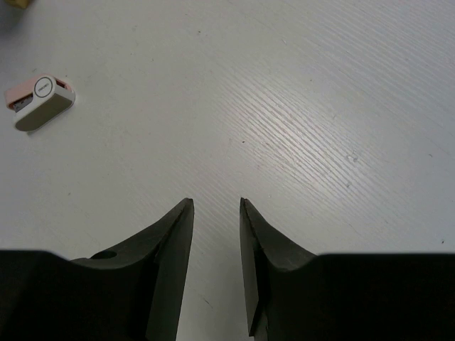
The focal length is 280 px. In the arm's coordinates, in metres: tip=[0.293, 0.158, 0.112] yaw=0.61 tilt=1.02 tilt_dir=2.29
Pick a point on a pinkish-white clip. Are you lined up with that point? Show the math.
Pinkish-white clip: pixel (38, 103)
Going straight down, the gripper lands at: (240, 207)
Error right in the picture ≈ -0.192 m
Error up in the picture ≈ 0.099 m
Picture right, in the arm's axes = (cos(yaw), sin(yaw)) = (cos(0.61), sin(0.61)) = (0.820, 0.573)
Picture up, in the arm's axes = (-sin(yaw), cos(yaw)) = (-0.573, 0.820)
Move = error right * picture right + error up * picture up = -0.192 * (0.820, 0.573) + 0.099 * (-0.573, 0.820) = (-0.214, -0.029) m
Goal = tip + move = (0.293, 0.158) + (-0.214, -0.029) = (0.079, 0.129) m
Length of the move = sqrt((-0.214)^2 + (-0.029)^2) = 0.216 m
Lined up (within 0.02 m)? 0.216 >= 0.02, so no
